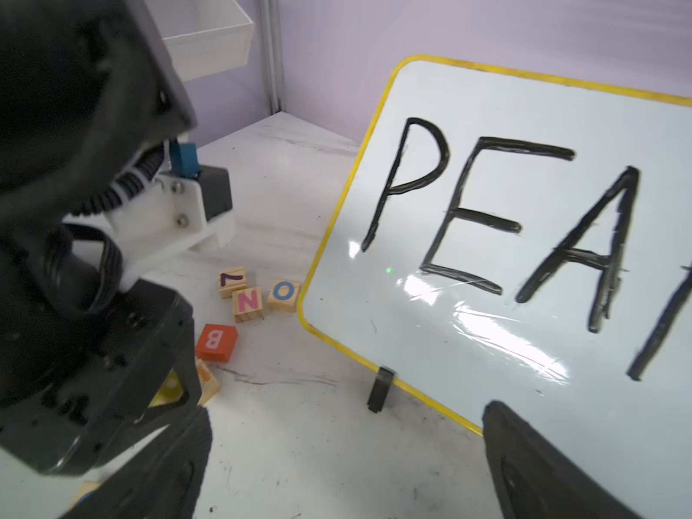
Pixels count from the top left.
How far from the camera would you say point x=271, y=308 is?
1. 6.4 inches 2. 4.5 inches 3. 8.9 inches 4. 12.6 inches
4.
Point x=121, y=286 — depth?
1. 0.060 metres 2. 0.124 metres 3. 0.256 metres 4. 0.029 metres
2.
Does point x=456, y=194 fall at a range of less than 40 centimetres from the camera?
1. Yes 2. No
1.
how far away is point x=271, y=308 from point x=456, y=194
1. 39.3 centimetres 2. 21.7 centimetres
2.
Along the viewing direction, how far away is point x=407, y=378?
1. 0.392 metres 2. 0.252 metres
2.
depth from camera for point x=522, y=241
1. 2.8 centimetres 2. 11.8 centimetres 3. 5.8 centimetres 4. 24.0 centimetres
4.
